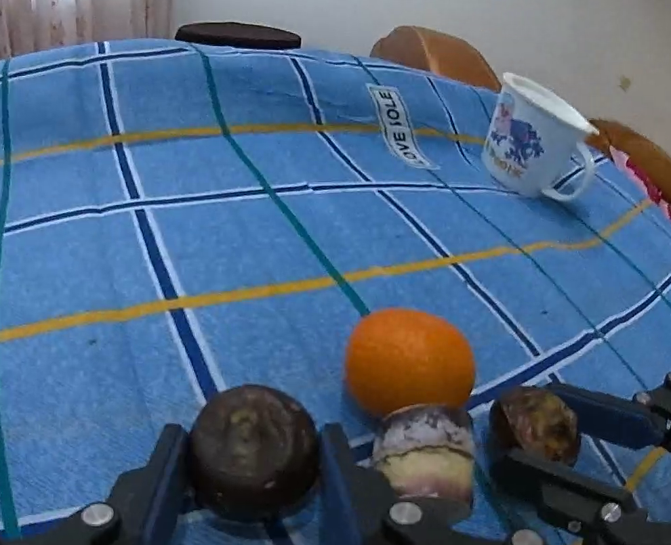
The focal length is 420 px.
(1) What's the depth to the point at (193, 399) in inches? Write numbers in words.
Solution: Five inches
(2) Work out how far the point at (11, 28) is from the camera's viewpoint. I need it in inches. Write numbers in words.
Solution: Thirty-two inches
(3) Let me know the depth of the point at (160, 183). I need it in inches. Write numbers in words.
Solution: Nine inches
